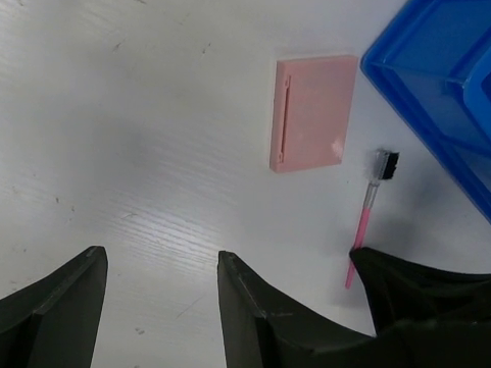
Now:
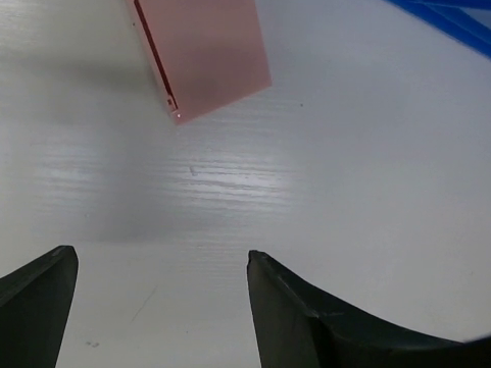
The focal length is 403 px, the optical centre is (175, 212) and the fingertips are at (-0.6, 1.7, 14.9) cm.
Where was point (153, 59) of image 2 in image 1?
[281, 127]
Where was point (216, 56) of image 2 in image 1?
[318, 136]
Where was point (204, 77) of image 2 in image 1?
[306, 147]
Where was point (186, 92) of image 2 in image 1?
[292, 153]
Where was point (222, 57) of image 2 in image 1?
[320, 138]
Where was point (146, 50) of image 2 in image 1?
[278, 119]
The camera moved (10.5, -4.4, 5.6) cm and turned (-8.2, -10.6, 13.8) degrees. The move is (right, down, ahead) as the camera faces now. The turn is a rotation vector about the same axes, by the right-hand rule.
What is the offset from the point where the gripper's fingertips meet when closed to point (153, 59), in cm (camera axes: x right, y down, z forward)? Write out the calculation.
Same point in image 1: (281, 127)
Lens distortion: small
Without the rotation = (281, 127) rotated by (8.2, 10.6, -13.8) degrees = (338, 21)
Disparity in x = 338 − 153 = 185 px
Pixels from centre = 338 − 175 = 163 px
Depth = (focal length × move right − pixels from centre × move ahead) ÷ disparity = (403 × 10.5 − 163 × 5.6) ÷ 185 = (4231.5 − 912.8) ÷ 185 = 3318.7 ÷ 185 = 17.9 cm
Right of the camera = (x − centre x) × depth ÷ focal length = (153 − 175) × 17.9 ÷ 403 = -1.0 cm
Down from the camera = (y − centre y) × depth ÷ focal length = (59 − 212) × 17.9 ÷ 403 = -6.8 cm
Offset = (right, down, depth) − fingertips = (-1.0, -6.8, 17.9) − (-0.6, 1.7, 14.9) = (-0.4, -8.5, 3.0) cm
If I closed now, would that point be between the fingertips? no
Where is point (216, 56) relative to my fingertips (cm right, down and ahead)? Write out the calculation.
Same point in image 1: (318, 136)
Lens distortion: small
Without the rotation = (318, 136) rotated by (8.2, 10.6, -13.8) degrees = (384, 18)
Disparity in x = 384 − 216 = 168 px
Pixels from centre = 384 − 175 = 209 px
Depth = (focal length × move right − pixels from centre × move ahead) ÷ disparity = (403 × 10.5 − 209 × 5.6) ÷ 168 = (4231.5 − 1170.4) ÷ 168 = 3061.1 ÷ 168 = 18.2 cm
Right of the camera = (x − centre x) × depth ÷ focal length = (216 − 175) × 18.2 ÷ 403 = 1.9 cm
Down from the camera = (y − centre y) × depth ÷ focal length = (56 − 212) × 18.2 ÷ 403 = -7.0 cm
Offset = (right, down, depth) − fingertips = (1.9, -7.0, 18.2) − (-0.6, 1.7, 14.9) = (2.5, -8.7, 3.3) cm
If I closed now, would that point be between the fingertips? no
